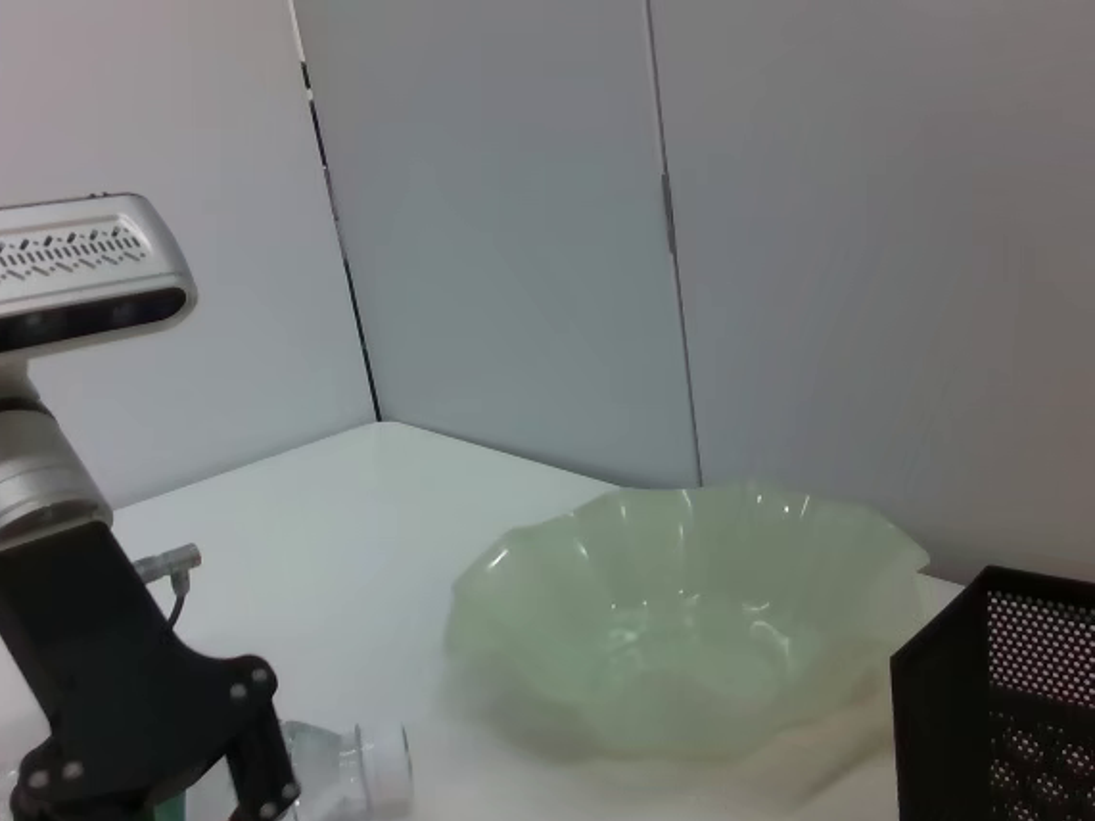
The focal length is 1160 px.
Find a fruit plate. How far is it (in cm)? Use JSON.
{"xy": [693, 614], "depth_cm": 60.3}
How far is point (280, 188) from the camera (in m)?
0.97
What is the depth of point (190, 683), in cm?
37.3
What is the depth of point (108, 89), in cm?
88.0
